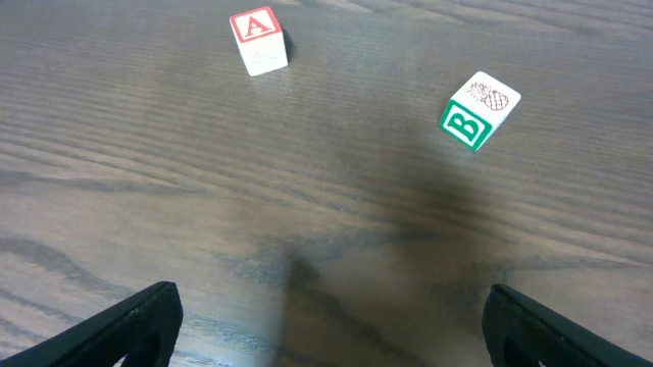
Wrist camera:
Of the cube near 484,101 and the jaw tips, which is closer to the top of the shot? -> the cube near 484,101
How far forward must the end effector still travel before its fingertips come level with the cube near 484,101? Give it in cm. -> 12.3
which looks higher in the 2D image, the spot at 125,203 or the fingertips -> the spot at 125,203
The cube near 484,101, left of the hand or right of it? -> right
